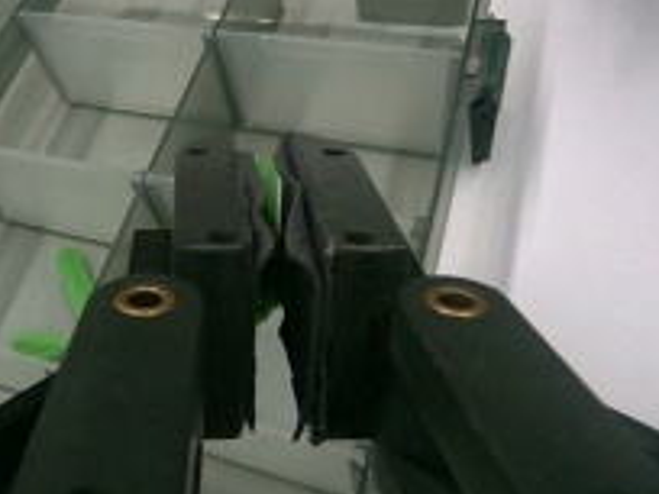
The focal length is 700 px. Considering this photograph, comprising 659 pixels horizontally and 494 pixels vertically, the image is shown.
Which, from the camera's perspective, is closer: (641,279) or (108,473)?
(108,473)

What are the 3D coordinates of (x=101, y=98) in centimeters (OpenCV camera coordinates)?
(-7.5, -4.9, 22.0)

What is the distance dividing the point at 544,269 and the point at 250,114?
0.09 meters

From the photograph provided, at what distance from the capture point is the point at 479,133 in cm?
19.1

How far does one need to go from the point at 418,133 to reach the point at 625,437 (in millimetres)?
144

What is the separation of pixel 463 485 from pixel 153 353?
3.0cm

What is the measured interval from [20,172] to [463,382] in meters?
0.14

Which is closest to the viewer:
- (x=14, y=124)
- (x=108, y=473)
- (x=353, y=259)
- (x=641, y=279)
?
(x=108, y=473)

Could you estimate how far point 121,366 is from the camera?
64 mm

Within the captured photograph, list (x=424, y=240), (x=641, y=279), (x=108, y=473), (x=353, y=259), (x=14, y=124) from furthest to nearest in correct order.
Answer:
(x=14, y=124)
(x=641, y=279)
(x=424, y=240)
(x=353, y=259)
(x=108, y=473)

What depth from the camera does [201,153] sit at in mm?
107

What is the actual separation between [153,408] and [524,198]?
0.516ft

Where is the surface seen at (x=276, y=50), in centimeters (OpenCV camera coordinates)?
(-1.4, -5.2, 18.3)

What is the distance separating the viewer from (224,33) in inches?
7.11

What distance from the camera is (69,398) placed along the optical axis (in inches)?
2.33

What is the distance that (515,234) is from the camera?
7.65 inches

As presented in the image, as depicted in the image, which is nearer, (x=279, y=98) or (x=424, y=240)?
(x=424, y=240)

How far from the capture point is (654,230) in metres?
0.19

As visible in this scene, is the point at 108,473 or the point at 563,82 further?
the point at 563,82

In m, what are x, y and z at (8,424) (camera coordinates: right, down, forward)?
(-0.031, 0.017, 0.064)

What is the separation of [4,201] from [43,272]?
2.4 cm

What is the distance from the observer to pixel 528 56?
22.3cm

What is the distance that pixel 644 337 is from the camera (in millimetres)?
179
